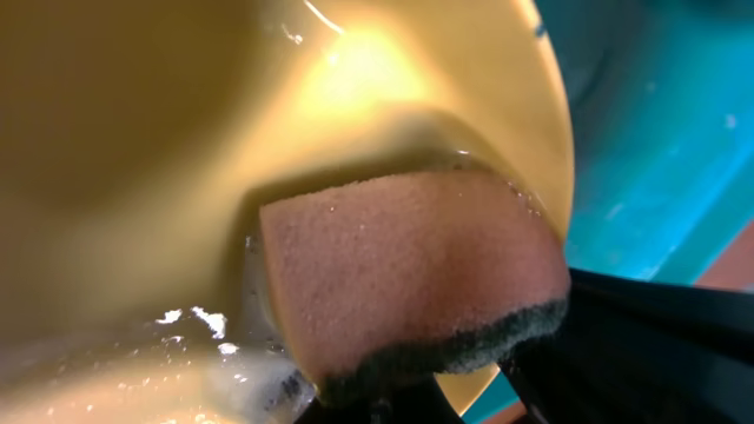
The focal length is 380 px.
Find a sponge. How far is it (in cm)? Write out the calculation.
Pixel: (420, 280)
Edges: (389, 176), (442, 371)
Apparent size = sqrt((442 - 389)**2 + (371 - 176)**2) = 202 px
True size ~ 4.0 cm
Depth = focal length * true size / apparent size = 380 * 4.0 / 202 = 7.5 cm
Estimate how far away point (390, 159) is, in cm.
7.9
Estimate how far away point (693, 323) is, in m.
0.070
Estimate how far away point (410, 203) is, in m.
0.077
